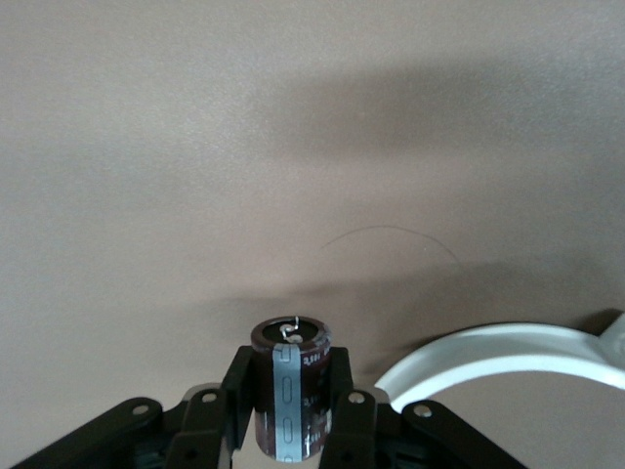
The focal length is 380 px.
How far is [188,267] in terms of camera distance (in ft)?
0.595

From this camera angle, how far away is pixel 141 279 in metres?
0.186

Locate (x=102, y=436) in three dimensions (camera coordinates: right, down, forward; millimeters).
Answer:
(-57, 52, 99)

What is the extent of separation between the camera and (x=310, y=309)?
0.183 m

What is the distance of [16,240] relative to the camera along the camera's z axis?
0.185 m

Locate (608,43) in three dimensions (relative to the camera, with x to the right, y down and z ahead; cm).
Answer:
(10.8, -7.2, 13.9)

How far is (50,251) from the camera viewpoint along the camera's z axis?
18.6cm

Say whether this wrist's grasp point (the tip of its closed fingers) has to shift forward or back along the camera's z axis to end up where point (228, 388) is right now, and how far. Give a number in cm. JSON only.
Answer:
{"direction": "back", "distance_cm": 3.8}

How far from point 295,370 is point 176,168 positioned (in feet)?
0.334

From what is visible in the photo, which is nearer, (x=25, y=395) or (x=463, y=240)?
(x=463, y=240)

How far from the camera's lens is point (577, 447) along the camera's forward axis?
0.632ft

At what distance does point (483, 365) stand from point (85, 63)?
209 mm

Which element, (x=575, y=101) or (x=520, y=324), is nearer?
(x=575, y=101)

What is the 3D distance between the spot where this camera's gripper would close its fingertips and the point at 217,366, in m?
0.053

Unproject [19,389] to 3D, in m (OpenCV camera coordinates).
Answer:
(-0.169, 0.086, 0.214)

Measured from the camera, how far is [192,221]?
17.4 centimetres

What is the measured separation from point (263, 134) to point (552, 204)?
4.93 inches

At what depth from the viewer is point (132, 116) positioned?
16.2 cm

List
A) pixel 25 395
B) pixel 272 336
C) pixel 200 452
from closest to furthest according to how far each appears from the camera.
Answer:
pixel 200 452 < pixel 272 336 < pixel 25 395

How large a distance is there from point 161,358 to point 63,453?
0.352 ft

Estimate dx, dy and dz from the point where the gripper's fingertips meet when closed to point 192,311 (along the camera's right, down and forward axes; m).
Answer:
(-0.051, -0.026, 0.024)

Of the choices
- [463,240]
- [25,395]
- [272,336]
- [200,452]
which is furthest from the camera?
[25,395]

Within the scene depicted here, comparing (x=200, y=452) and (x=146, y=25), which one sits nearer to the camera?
(x=200, y=452)

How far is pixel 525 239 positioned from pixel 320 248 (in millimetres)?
90

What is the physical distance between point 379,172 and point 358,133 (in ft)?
0.060

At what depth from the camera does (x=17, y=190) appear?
177mm

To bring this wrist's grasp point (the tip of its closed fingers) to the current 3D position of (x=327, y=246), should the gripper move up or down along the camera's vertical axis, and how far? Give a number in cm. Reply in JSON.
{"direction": "up", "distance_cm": 5.9}
